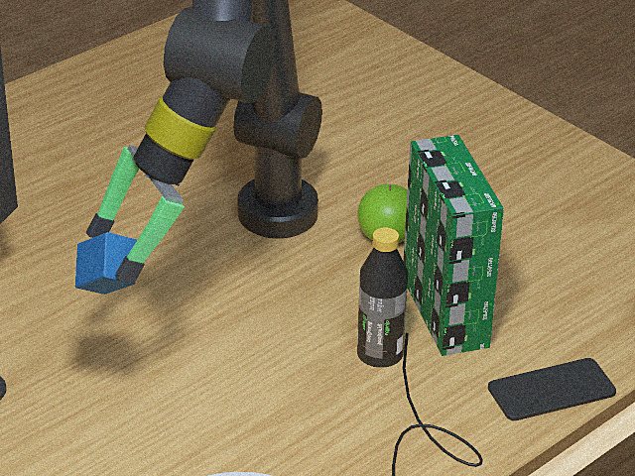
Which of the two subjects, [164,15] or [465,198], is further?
[164,15]

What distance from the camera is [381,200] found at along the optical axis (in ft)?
7.404

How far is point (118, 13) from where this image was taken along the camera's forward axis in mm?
4656

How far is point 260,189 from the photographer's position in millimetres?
2294

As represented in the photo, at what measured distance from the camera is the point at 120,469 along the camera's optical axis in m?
1.954

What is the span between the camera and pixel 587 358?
210.9cm

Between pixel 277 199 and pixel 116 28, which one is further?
pixel 116 28

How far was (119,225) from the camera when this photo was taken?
7.628ft

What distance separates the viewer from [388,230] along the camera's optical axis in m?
2.024

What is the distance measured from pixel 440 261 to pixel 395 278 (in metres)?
0.071

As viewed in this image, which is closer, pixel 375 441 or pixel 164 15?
pixel 375 441

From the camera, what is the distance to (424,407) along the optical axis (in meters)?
2.046

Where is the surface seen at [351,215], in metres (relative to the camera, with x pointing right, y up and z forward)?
(0.047, 0.030, 2.352)

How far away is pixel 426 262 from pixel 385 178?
0.323 metres

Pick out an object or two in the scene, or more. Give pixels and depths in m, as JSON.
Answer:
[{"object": "block", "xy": [101, 263], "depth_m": 1.857}, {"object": "phone", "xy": [551, 389], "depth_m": 2.063}]

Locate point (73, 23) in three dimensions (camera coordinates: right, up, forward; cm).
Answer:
(-65.0, 57.4, 461.0)

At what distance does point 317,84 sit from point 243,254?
0.437m

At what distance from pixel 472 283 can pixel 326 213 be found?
13.81 inches
